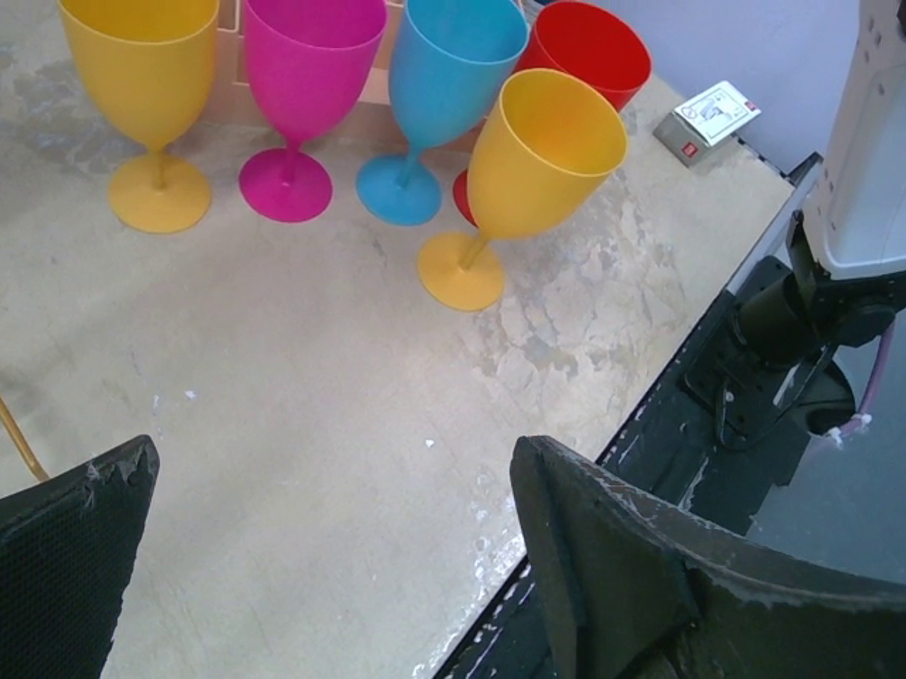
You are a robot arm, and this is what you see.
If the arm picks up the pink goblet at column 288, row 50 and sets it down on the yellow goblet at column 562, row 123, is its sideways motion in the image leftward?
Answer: no
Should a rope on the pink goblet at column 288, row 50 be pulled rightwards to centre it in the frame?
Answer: yes
